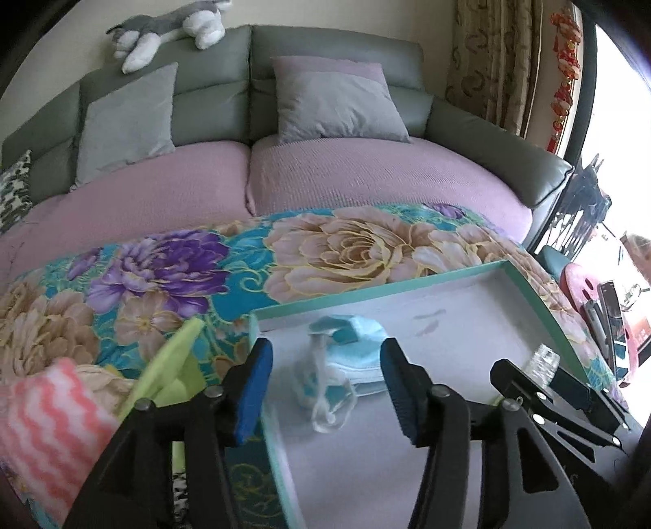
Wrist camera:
> Point to a blue face mask, then give the depth in cm. Don't guess: give 'can't see it' if it isn't shown.
<349, 349>, 13.6 cm
> Compute the depth of the surface at <370, 81> in camera coordinates.
Estimated at 61.7 cm.
> how far is it the surface at <307, 202> to the surface at <370, 447>
Approximately 35.5 cm.
> Can you see a yellow-green cloth?
Yep
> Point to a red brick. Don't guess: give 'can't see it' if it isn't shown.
can't see it
